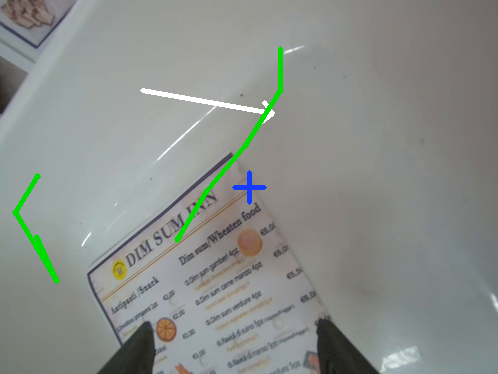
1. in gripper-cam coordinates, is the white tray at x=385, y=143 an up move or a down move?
That's a move up.
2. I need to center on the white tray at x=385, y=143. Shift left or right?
Going by the photo, right.
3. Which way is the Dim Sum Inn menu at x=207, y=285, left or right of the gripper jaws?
Pretty sure it's left.
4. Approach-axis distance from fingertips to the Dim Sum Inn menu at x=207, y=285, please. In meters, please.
The Dim Sum Inn menu at x=207, y=285: 0.042 m.
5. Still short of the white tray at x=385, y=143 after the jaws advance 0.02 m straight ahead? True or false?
true
